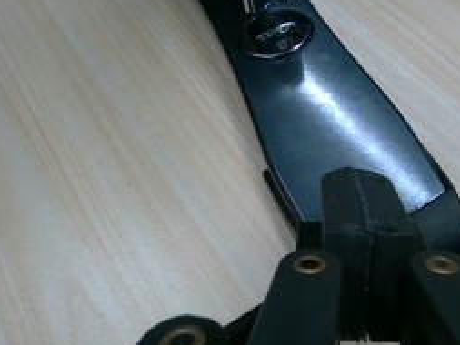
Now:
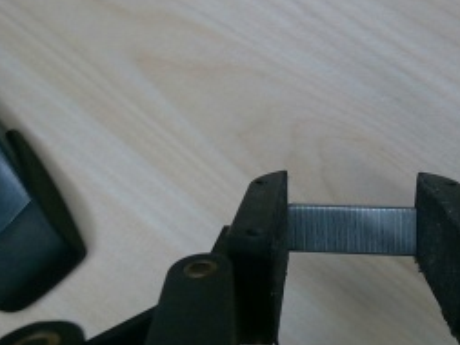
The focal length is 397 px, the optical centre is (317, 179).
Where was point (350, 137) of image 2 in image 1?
out of view
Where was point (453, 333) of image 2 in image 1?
on the gripper
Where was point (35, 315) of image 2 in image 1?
hidden
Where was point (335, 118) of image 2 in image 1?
out of view
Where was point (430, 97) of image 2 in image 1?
out of view
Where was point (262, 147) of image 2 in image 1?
out of view
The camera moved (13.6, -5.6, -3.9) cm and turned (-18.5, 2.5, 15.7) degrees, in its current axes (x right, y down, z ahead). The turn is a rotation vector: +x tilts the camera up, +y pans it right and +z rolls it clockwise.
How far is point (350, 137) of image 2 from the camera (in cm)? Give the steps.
Same point in image 1: out of view, so can't triangulate
Estimated depth ≈ 15.7 cm
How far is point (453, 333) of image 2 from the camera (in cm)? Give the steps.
Same point in image 1: it moves with the camera, so can't triangulate
Estimated depth ≈ 7.7 cm
